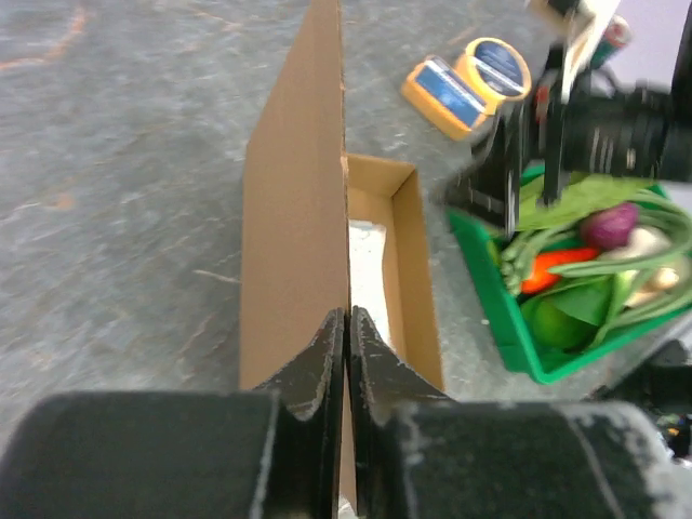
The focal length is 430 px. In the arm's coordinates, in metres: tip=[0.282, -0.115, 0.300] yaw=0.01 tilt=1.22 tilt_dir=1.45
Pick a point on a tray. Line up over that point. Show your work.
Tray: pixel (413, 271)
Spot straight below the gripper: (248, 372)
Offset right in the picture ≈ 0.167 m
Offset up in the picture ≈ 0.109 m
Picture right, in the arm's axes = (cos(yaw), sin(yaw)) = (cos(0.01), sin(0.01)) = (1.000, 0.010)
Picture up, in the arm's axes = (-sin(yaw), cos(yaw)) = (-0.010, 1.000)
Move = offset right * picture right + offset up * picture up = 0.167 * (1.000, 0.010) + 0.109 * (-0.010, 1.000) = (0.166, 0.111) m
New position = tip + move = (0.282, -0.115) + (0.166, 0.111) = (0.448, -0.004) m
Length of the move = sqrt(0.166^2 + 0.111^2) = 0.200 m
Lined up already (within 0.02 m)? 0.200 >= 0.02, so no
